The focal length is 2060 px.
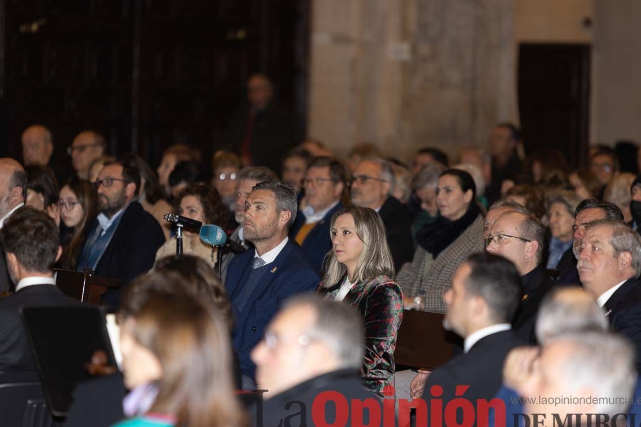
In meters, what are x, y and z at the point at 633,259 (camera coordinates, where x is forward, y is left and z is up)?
(10.47, -1.59, -0.24)

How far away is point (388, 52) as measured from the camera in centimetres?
2473

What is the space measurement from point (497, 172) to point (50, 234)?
13997mm

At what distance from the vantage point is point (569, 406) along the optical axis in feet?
20.6

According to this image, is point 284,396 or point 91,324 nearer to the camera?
point 284,396

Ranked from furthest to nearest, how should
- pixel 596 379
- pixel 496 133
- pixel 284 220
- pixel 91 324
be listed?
pixel 496 133, pixel 284 220, pixel 91 324, pixel 596 379

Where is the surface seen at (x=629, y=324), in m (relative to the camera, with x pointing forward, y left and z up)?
(9.85, -1.48, -0.53)

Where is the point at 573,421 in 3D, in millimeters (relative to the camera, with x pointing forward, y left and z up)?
(6378, -784, -645)

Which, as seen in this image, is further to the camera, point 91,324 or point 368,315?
point 368,315

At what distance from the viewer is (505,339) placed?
7984 millimetres

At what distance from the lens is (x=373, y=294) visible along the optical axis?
10.6 meters

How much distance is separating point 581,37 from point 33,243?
65.1 ft

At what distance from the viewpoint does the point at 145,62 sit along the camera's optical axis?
24476mm

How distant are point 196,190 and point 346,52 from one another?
1094cm

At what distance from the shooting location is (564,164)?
2086cm

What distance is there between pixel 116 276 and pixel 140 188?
1.93 metres

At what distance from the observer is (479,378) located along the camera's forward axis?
7.85 metres

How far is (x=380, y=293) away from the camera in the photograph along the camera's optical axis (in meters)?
10.5

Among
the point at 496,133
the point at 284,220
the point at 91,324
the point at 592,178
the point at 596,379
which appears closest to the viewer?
the point at 596,379

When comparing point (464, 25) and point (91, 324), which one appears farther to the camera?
point (464, 25)

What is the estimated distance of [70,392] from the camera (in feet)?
27.4

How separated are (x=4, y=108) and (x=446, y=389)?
1187 centimetres

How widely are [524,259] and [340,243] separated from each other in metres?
1.16
